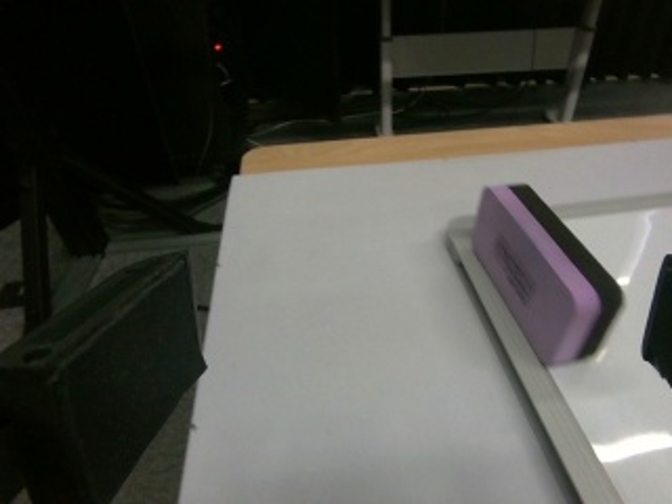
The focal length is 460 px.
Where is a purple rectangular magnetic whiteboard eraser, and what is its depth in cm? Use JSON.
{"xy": [555, 286], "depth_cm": 22.4}
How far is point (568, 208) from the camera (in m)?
0.352
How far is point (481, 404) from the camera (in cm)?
23.5
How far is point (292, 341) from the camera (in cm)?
26.9
